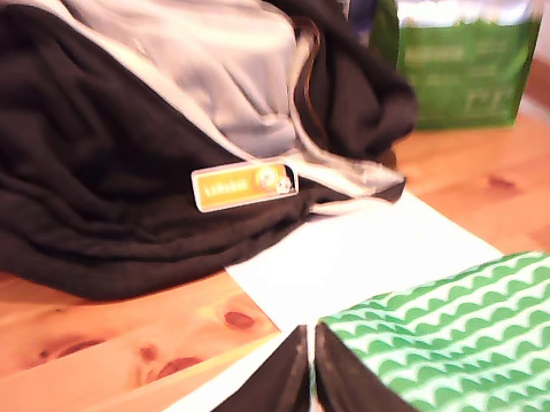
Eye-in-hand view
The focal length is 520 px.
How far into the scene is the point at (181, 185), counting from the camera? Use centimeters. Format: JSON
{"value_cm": 48.1}
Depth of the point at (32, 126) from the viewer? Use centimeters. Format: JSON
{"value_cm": 39.0}
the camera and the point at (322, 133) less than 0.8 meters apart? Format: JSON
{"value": true}
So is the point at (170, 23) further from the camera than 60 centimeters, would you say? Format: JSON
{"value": false}
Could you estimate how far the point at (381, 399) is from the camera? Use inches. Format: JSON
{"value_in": 3.5}
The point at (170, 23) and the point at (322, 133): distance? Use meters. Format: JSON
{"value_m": 0.176}
